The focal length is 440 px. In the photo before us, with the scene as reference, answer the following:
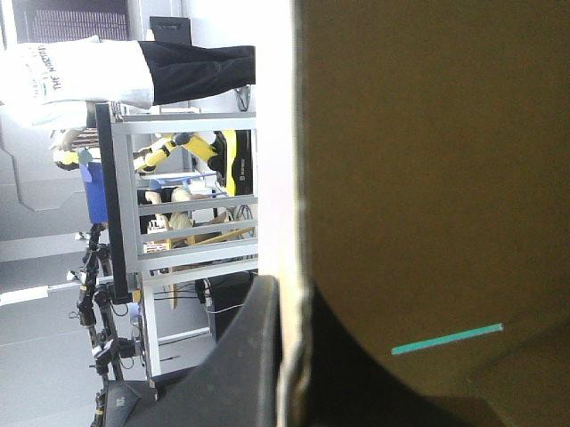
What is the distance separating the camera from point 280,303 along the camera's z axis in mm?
101

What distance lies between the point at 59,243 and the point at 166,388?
3.477m

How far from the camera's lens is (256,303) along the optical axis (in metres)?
0.098

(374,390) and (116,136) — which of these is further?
(116,136)

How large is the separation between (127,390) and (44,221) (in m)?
3.475

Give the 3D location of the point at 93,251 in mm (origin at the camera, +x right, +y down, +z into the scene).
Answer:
(-830, 265, 1964)

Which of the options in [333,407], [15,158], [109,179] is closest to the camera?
[333,407]

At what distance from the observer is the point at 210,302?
210.2cm

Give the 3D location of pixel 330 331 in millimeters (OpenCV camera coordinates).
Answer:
(10, 27, 86)

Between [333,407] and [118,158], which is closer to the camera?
[333,407]

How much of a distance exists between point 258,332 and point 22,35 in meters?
4.887

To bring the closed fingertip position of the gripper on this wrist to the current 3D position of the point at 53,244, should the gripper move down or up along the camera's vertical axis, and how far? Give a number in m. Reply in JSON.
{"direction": "down", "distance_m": 0.497}

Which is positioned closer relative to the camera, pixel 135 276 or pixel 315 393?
pixel 315 393

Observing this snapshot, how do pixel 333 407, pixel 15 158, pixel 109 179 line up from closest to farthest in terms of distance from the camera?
pixel 333 407, pixel 109 179, pixel 15 158

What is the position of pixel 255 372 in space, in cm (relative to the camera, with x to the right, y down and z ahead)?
(-0.4, 3.0, 7.3)

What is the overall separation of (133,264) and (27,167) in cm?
336.4

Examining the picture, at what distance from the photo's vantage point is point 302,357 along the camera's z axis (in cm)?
8.0

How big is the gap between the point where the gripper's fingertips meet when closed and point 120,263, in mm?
1562

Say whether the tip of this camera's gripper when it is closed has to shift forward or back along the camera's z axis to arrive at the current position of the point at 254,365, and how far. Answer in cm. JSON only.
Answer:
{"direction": "back", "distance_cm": 4.5}

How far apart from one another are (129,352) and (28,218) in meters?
2.961

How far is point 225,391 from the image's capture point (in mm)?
67

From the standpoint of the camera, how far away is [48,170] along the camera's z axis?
14.345 feet

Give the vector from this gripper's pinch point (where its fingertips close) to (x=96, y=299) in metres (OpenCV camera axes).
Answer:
(-0.781, 0.425, 1.753)

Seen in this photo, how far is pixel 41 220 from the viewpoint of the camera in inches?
174.54

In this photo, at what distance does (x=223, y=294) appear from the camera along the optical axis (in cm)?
210.5

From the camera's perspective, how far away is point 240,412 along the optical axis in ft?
0.201

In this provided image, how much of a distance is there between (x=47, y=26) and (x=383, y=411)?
4909 mm
